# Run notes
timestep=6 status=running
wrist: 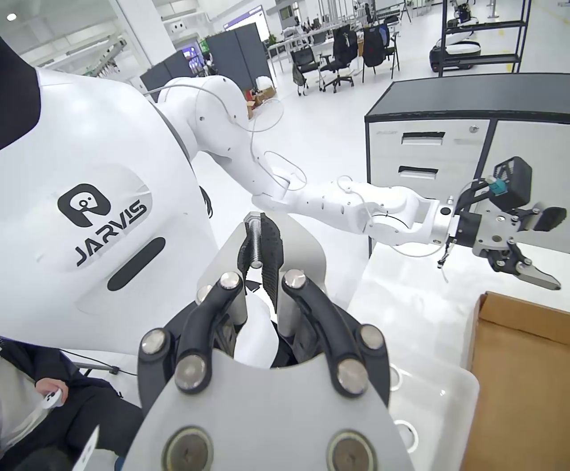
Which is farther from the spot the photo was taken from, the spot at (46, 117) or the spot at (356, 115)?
spot at (356, 115)
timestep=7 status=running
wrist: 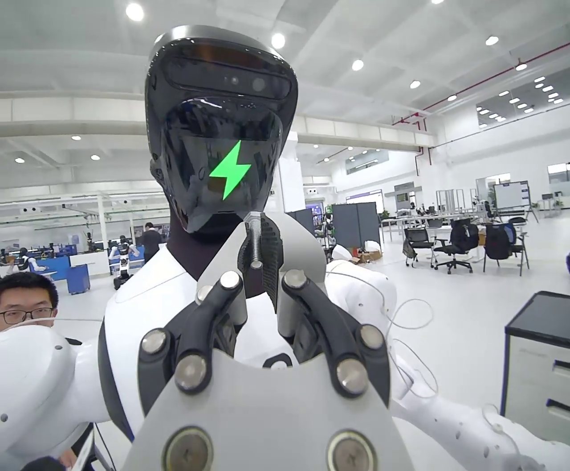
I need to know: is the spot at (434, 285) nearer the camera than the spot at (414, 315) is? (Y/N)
N
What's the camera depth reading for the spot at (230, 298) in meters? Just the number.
0.082
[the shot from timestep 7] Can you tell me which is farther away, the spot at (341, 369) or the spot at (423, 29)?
spot at (423, 29)
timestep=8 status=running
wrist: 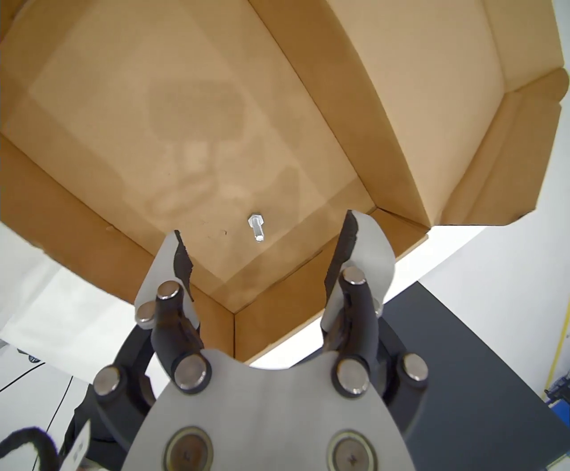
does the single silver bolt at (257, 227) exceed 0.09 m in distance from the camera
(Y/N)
Y
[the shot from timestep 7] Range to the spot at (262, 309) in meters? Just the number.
0.231
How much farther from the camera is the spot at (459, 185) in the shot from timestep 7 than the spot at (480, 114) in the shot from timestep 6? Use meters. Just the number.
4.640
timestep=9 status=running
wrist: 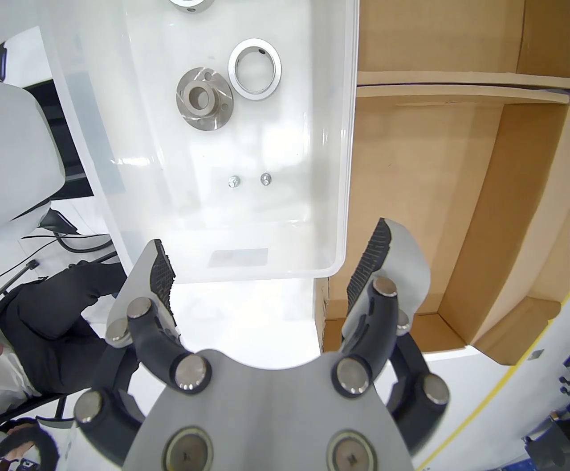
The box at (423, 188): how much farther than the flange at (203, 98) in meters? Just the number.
0.049
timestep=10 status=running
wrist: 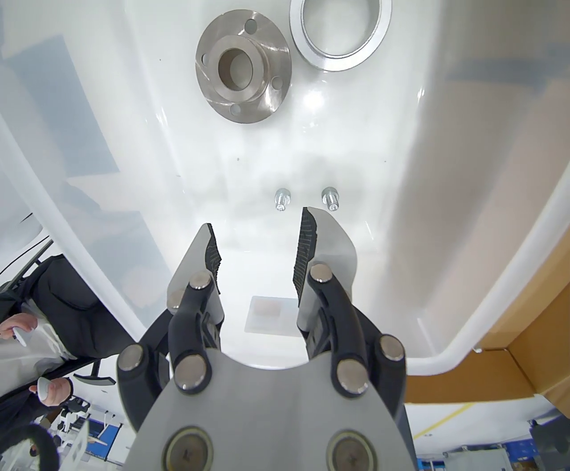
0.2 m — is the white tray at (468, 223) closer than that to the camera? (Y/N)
Y
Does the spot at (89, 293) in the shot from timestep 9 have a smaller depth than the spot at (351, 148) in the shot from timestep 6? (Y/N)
Y
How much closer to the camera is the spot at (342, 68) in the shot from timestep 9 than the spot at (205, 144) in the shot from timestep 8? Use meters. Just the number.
0.045
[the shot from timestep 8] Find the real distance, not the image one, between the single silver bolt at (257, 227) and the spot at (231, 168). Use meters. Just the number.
0.056
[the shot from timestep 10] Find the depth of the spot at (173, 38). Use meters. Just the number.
0.121
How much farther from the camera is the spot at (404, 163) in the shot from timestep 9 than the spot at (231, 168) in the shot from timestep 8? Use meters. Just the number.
0.053
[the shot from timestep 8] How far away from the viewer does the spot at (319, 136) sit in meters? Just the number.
0.184
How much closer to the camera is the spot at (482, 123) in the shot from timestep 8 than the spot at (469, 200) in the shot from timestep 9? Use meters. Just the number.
0.068
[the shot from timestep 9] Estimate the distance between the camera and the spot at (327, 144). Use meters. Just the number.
0.187
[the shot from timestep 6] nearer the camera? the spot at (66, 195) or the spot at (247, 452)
spot at (247, 452)
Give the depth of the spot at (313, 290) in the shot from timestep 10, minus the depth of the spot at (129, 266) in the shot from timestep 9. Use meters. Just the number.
-0.110
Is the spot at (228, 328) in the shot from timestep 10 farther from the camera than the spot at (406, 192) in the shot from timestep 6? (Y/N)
N
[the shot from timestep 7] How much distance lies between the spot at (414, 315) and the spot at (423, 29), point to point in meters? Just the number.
4.481
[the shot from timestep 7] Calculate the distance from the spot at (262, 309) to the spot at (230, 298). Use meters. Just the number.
0.161
